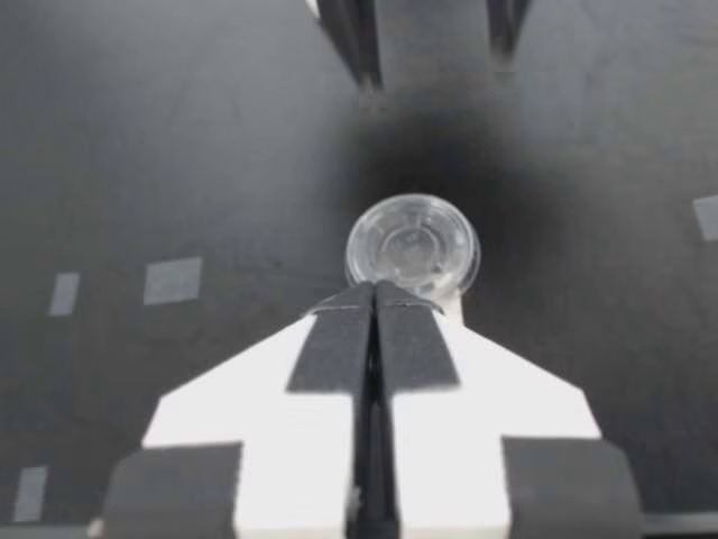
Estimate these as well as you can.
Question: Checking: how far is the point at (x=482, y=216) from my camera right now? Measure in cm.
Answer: 29.0 cm.

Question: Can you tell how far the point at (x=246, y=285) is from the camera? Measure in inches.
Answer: 11.4 in.

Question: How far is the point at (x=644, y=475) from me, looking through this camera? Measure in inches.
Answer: 9.1 in.

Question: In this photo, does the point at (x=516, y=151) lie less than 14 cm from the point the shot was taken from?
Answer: No.

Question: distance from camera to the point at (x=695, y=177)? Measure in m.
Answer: 0.285 m.

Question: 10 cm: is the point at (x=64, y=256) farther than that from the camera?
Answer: Yes.

